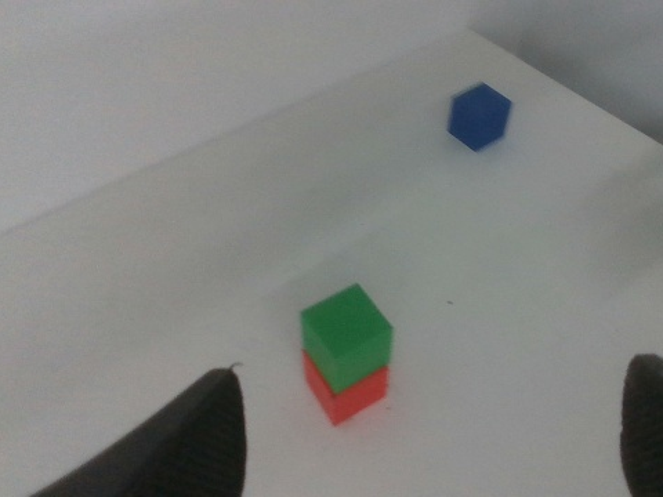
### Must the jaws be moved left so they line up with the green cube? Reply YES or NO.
YES.

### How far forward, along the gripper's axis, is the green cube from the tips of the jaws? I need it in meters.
About 0.291 meters.

